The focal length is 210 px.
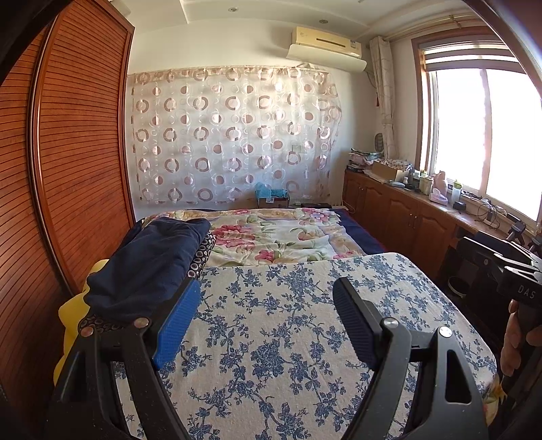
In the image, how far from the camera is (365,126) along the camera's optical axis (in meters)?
1.992

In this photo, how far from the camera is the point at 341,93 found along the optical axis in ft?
5.916

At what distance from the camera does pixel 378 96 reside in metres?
1.664

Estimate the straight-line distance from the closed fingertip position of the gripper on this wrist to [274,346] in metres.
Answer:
0.208

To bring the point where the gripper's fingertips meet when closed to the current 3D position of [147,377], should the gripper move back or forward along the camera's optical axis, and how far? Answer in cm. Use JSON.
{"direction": "back", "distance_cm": 8.6}

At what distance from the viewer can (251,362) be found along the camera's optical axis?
0.253 meters

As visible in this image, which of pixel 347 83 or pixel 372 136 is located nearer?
pixel 347 83

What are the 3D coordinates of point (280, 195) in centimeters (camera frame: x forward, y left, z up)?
(203.9, -13.8, 31.8)

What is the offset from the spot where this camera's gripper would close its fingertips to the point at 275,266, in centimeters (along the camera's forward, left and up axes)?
(34.0, -2.0, -5.4)

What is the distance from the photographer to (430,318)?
285mm

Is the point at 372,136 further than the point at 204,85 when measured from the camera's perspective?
Yes

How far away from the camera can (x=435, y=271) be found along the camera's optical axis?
106.9cm

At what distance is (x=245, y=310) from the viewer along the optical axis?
346 millimetres

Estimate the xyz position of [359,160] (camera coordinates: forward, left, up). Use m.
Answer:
(1.943, -0.959, 0.690)

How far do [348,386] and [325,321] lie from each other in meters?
0.129

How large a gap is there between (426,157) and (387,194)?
0.609 m

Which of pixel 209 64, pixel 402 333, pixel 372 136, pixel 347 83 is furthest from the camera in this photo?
pixel 372 136

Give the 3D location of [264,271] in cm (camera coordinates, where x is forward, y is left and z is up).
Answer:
(45.2, 0.4, -9.6)

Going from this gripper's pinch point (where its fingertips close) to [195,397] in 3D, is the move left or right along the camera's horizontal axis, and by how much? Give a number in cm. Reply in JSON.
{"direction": "left", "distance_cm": 9.2}

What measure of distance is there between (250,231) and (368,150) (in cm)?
180.2

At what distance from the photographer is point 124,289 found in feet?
0.801

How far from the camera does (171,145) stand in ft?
5.766

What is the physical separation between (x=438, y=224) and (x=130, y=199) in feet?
6.544

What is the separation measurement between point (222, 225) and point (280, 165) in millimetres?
1071

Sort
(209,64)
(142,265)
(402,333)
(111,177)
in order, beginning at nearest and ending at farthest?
(402,333), (142,265), (111,177), (209,64)

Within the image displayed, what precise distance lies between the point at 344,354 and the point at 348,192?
214.3 cm
